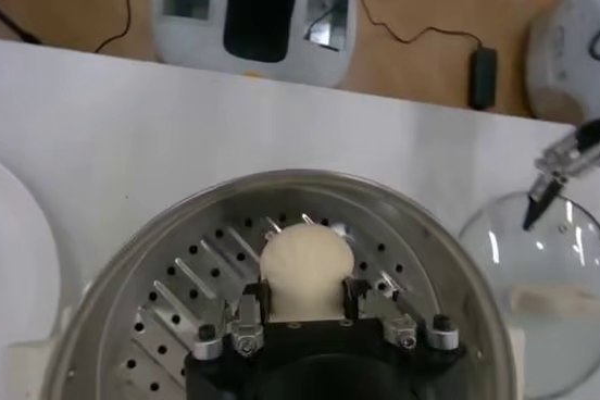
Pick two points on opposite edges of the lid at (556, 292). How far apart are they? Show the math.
Physical size ≈ 27.1 cm
Edge pixels: (515, 194), (591, 373)
Apparent size = √((591 - 515)² + (373 - 194)²) = 194 px
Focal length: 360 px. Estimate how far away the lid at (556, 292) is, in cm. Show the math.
Depth = focal length × physical size / apparent size = 360 × 27.1 / 194 = 50.3 cm
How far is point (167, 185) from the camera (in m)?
0.410
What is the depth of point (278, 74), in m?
0.946
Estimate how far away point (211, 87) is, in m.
0.415
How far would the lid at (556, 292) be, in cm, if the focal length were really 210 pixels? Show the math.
Depth = focal length × physical size / apparent size = 210 × 27.1 / 194 = 29.3 cm
